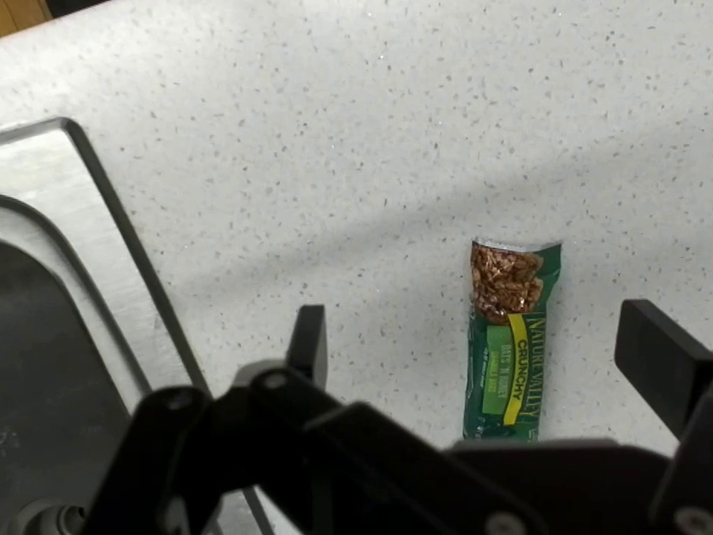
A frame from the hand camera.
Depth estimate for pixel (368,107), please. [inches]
Depth: 11.1 inches.
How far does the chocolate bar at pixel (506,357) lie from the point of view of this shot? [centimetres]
Looks like 29.5 centimetres.
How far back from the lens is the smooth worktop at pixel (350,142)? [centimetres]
28.6 centimetres, roughly.
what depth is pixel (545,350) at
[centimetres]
Depth: 32.3 centimetres.
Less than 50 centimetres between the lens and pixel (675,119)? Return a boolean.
true
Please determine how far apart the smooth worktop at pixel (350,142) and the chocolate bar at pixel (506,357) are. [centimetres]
Estimated: 14.3 centimetres.
